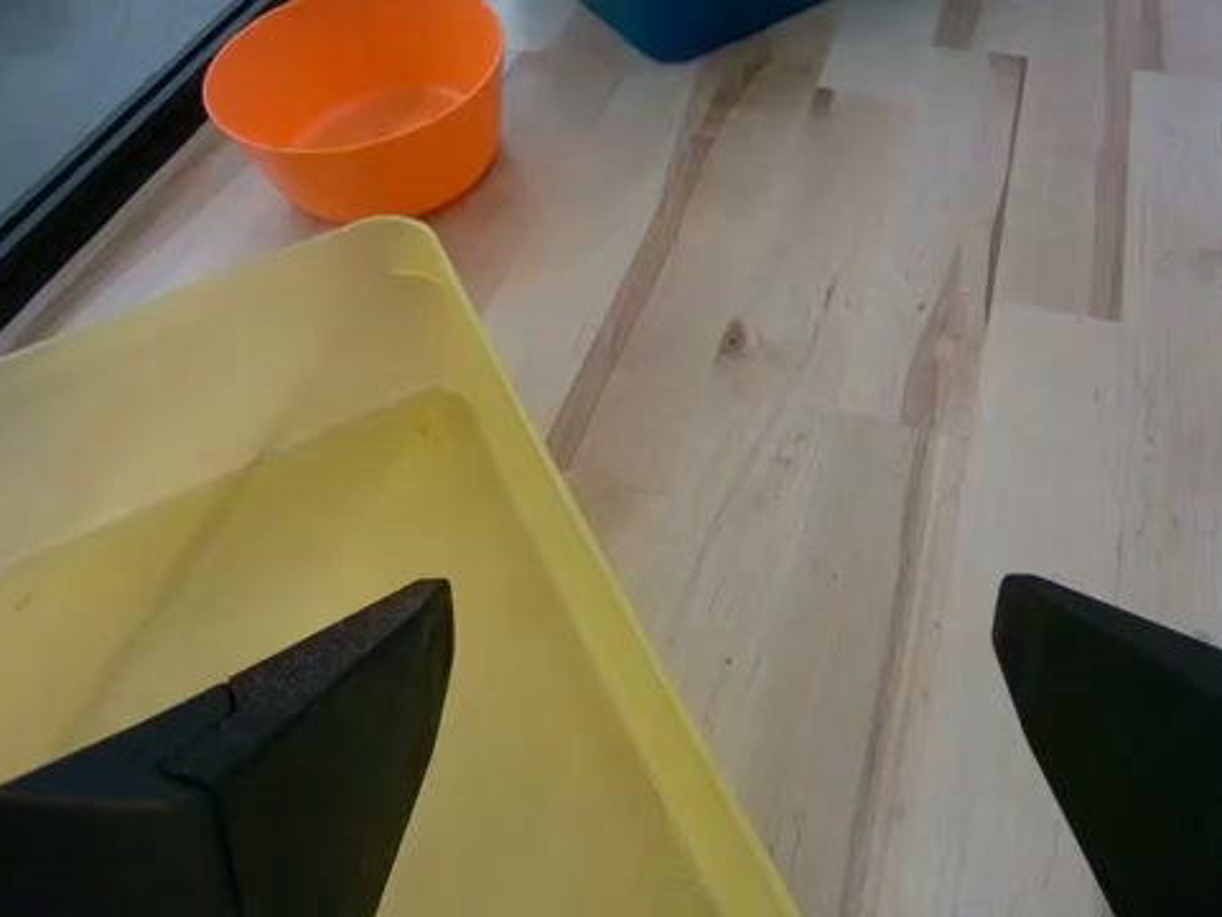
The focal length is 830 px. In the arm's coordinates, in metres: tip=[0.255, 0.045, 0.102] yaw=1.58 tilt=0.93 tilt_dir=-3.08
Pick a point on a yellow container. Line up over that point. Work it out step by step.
Yellow container: at (138, 500)
Where the gripper would land: (726, 800)
Error right in the picture ≈ -0.186 m
Error up in the picture ≈ 0.093 m
Picture right, in the arm's axes = (cos(yaw), sin(yaw)) = (cos(1.58), sin(1.58)) = (-0.009, 1.000)
Picture up, in the arm's axes = (-sin(yaw), cos(yaw)) = (-1.000, -0.009)
Move = error right × picture right + error up × picture up = -0.186 × (-0.009, 1.000) + 0.093 × (-1.000, -0.009) = (-0.091, -0.187) m
New position = tip + move = (0.255, 0.045) + (-0.091, -0.187) = (0.164, -0.142) m
Distance to move = √((-0.091)² + (-0.187)²) = 0.208 m
Lined up already (within 0.02 m)? 0.208 ≥ 0.02, so no
